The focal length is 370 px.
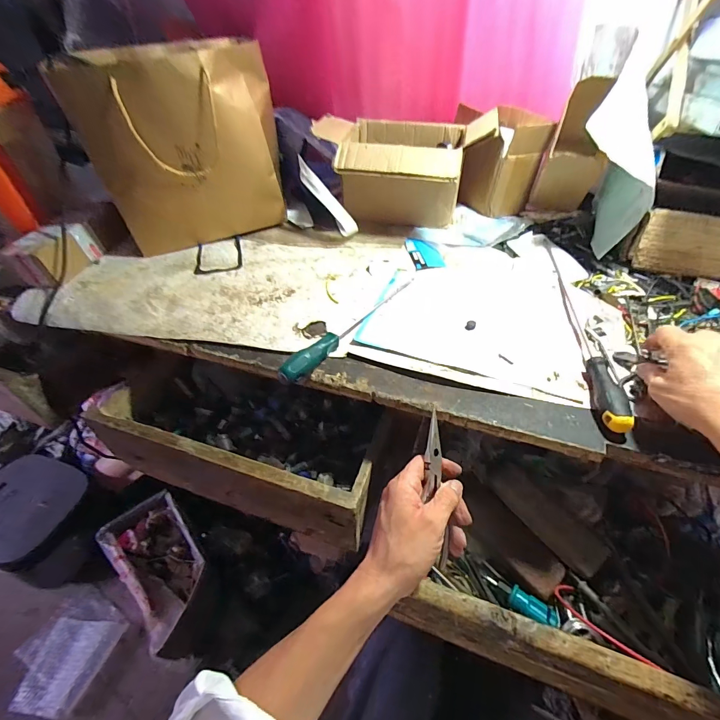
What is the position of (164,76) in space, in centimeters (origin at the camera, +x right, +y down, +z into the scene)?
(-26.2, -38.0, 49.4)

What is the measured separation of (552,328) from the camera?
0.51m

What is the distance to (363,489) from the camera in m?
0.44

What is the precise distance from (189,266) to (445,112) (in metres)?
0.60

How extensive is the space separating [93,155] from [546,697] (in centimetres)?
135.4

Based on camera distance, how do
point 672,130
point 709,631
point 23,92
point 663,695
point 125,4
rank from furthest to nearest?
point 125,4, point 23,92, point 672,130, point 709,631, point 663,695

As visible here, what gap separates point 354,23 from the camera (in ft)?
2.10

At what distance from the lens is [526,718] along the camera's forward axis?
814 millimetres

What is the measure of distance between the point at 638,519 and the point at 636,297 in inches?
12.18

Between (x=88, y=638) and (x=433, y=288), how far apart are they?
115.2 cm

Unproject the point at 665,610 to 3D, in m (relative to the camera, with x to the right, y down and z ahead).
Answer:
(0.345, 0.283, 0.414)

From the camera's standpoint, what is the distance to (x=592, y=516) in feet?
1.56

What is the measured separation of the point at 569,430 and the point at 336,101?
74.9cm

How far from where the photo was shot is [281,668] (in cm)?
28.5

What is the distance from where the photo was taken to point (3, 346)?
2.126 ft

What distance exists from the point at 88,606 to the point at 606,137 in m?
1.70

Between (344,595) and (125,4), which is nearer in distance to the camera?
(344,595)

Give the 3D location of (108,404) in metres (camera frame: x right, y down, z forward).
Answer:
(-0.351, 0.062, 0.511)

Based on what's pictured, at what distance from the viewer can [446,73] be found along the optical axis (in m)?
0.71

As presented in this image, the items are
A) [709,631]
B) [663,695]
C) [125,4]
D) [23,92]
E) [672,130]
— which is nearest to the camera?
[663,695]

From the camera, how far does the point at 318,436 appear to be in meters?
0.53

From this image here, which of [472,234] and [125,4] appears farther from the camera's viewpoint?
[125,4]
